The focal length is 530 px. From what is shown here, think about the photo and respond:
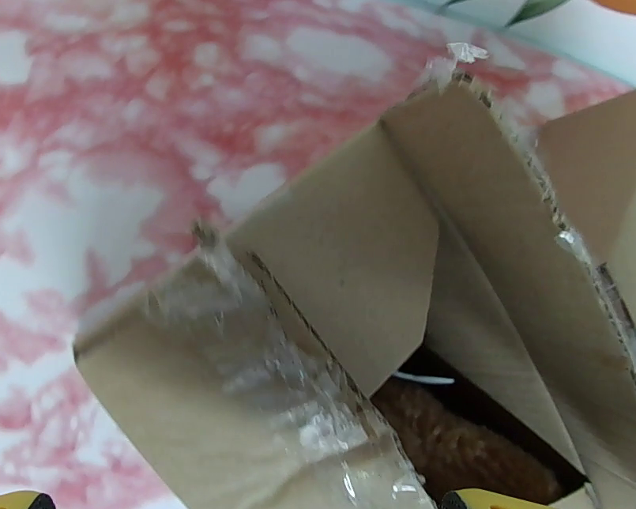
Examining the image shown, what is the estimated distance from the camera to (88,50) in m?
0.303

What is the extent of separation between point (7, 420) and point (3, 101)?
19.5 cm

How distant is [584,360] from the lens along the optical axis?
0.147 meters

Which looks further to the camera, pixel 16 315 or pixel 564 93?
pixel 564 93

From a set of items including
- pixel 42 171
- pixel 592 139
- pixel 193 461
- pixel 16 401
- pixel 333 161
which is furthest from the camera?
pixel 592 139

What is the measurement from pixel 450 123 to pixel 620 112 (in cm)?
27.4

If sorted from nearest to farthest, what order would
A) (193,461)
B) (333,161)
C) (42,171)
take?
(193,461) → (333,161) → (42,171)

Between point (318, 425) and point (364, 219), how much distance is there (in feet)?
0.216

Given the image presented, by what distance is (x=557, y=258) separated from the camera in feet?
0.441

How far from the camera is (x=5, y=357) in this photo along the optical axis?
26.2 cm

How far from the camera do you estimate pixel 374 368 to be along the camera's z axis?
0.557 ft

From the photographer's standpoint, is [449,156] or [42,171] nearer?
[449,156]

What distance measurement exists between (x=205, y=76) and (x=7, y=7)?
149 mm

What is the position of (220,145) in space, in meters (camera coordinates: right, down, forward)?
(-0.061, -0.069, 0.332)

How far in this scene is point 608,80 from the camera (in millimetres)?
538

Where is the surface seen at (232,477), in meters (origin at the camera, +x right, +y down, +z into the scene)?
(-0.023, 0.065, 0.143)

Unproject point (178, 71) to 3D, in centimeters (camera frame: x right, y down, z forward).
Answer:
(-8.9, -12.0, 32.6)

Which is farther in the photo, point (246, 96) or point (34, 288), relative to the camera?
point (246, 96)

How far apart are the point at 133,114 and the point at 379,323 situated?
0.729 feet

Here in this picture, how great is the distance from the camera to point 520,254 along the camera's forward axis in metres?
0.149

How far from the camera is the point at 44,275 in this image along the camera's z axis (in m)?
0.278

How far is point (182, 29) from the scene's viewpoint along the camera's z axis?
1.087ft

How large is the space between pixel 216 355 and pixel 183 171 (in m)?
0.199
